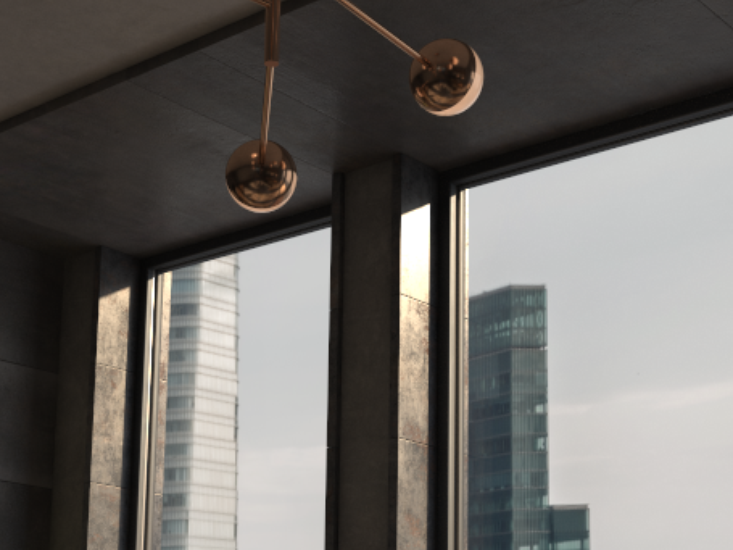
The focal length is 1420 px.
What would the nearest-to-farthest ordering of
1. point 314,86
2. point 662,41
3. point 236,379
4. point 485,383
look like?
point 662,41 < point 314,86 < point 485,383 < point 236,379

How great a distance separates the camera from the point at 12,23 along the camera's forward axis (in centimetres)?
511

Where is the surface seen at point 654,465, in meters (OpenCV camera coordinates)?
(1.06, 0.70, 5.23)

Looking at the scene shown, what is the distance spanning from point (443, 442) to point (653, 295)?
1052 millimetres

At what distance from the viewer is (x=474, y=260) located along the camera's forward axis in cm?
602

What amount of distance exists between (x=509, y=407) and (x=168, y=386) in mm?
2072

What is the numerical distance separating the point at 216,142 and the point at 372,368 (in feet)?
3.69

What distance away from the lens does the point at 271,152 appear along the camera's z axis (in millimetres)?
3795

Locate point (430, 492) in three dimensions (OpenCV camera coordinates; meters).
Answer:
(0.26, 0.89, 5.76)

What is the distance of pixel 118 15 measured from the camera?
16.5ft

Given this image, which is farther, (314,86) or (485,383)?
(485,383)

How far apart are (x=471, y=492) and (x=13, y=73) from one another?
7.89 ft

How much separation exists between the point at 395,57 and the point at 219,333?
2.16 metres

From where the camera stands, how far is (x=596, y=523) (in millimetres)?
5326

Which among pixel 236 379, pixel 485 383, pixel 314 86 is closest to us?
pixel 314 86

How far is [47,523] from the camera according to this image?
6.99 meters

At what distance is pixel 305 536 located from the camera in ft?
20.5

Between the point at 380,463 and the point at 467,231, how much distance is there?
107 cm

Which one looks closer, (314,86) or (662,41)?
(662,41)

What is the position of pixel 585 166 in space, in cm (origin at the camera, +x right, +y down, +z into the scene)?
(87, -42, 578)

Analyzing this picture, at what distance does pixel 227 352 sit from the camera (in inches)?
270

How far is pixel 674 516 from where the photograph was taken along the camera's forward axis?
5.13 meters
